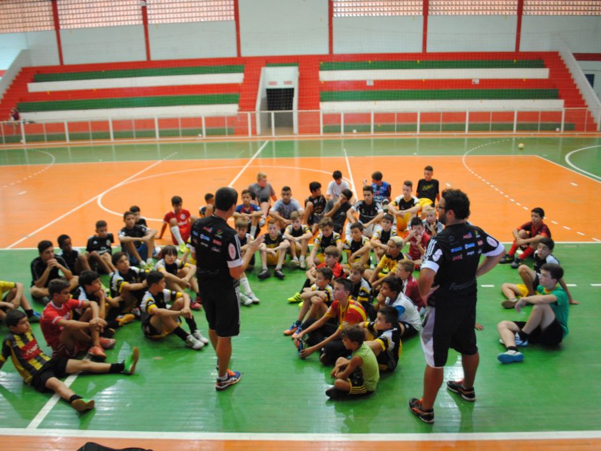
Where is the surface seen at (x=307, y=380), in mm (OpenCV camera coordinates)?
(79, 1887, 6292)

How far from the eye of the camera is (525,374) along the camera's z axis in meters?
6.33

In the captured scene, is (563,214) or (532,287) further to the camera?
(563,214)

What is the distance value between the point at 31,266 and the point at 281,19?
3261cm

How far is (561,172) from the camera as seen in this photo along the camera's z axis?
19083 mm

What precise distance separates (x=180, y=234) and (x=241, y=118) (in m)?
21.7

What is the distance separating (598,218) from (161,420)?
1194cm

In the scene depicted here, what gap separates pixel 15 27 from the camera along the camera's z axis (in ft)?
124

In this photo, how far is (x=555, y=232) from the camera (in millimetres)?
12096

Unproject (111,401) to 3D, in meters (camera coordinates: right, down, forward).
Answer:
(-2.18, 2.03, 5.93)

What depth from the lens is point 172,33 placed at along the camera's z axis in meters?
37.7

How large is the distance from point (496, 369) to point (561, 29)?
3708 cm

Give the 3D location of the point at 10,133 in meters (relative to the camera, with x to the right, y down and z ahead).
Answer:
(-18.01, -5.72, 31.77)

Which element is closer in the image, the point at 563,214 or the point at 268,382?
the point at 268,382

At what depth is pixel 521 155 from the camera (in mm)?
23436

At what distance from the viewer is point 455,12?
1448 inches

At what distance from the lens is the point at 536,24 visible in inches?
1435

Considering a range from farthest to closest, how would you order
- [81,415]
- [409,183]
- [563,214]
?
[563,214]
[409,183]
[81,415]

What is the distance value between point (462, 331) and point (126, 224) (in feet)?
22.7

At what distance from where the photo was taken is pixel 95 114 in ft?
110

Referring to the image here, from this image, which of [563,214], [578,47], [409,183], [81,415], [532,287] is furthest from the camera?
[578,47]

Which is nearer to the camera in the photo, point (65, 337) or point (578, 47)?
point (65, 337)

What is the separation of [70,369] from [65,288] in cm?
102
